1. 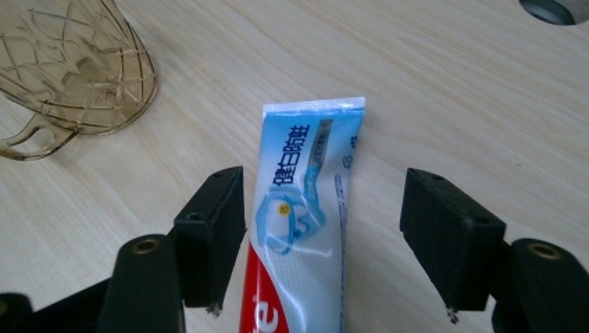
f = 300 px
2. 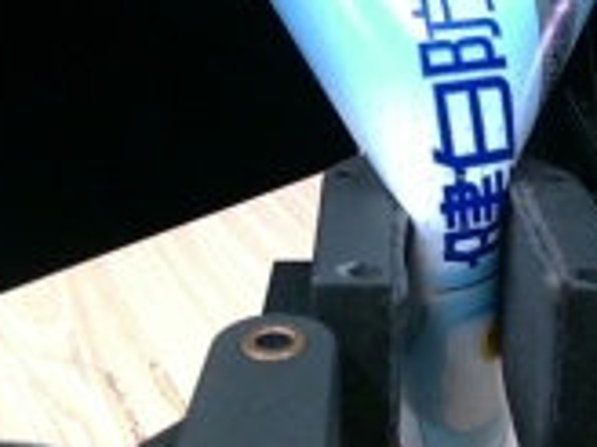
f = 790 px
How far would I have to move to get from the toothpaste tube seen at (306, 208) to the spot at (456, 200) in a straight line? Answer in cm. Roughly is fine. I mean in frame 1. 7 centimeters
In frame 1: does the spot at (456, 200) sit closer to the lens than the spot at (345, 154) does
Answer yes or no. yes
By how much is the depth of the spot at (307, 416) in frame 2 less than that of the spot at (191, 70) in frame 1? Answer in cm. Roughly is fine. 14 centimeters
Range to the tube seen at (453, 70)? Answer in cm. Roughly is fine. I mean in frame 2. 9 centimeters
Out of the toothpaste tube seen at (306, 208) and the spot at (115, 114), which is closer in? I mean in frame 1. the toothpaste tube seen at (306, 208)
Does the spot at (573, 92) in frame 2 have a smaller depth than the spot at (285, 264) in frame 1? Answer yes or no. no
